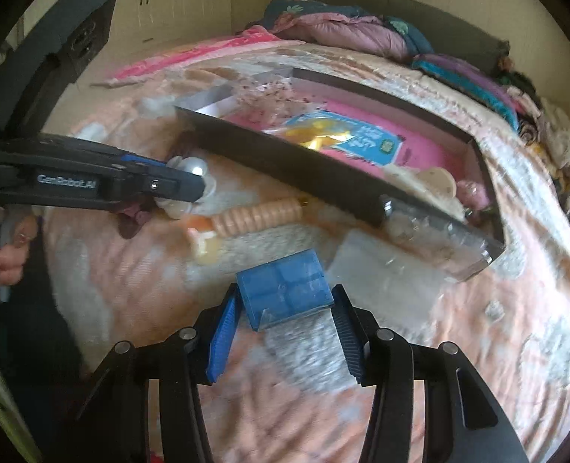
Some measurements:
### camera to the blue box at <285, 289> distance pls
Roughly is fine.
10 centimeters

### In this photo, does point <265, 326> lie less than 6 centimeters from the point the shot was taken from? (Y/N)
N

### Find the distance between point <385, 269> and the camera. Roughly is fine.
12 centimeters

